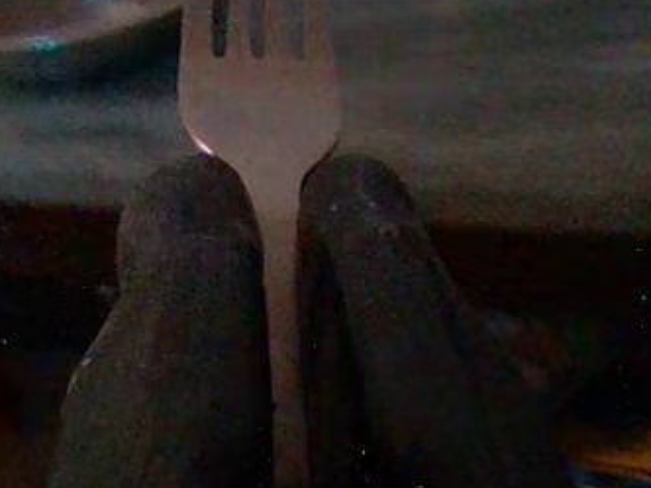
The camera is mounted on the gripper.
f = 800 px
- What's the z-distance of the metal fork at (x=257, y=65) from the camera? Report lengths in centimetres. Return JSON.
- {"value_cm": 11.5}
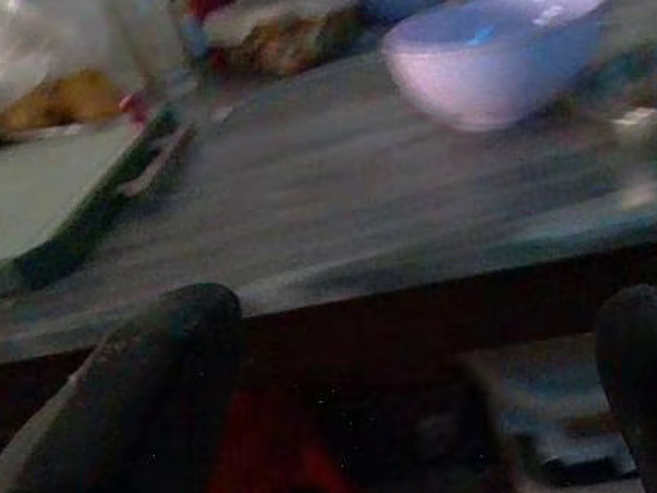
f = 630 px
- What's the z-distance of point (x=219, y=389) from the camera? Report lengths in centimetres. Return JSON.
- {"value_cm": 8.9}
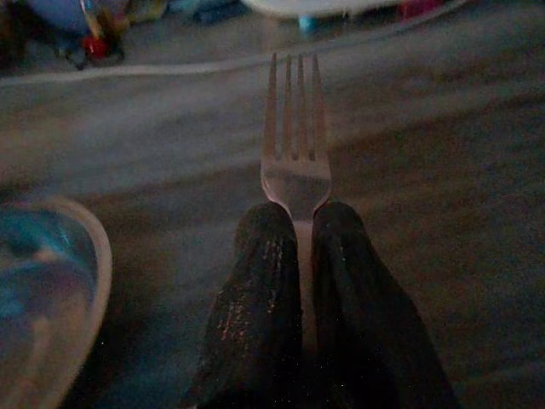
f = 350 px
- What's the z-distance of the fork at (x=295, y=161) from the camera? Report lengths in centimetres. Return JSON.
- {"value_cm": 12.7}
